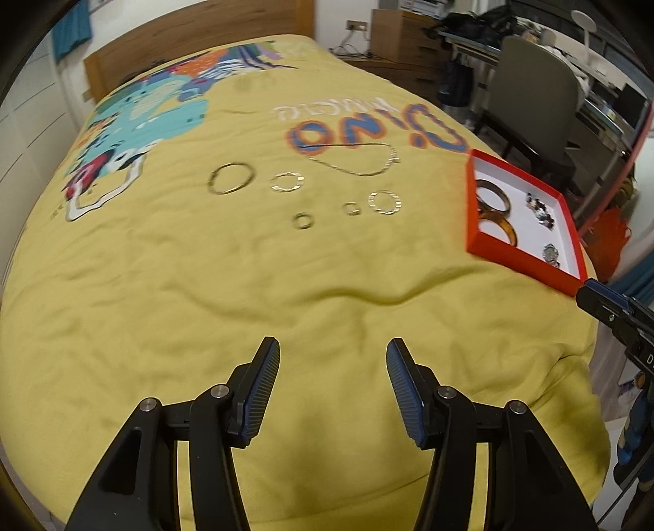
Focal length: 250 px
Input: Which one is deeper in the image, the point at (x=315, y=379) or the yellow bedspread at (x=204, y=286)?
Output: yellow bedspread at (x=204, y=286)
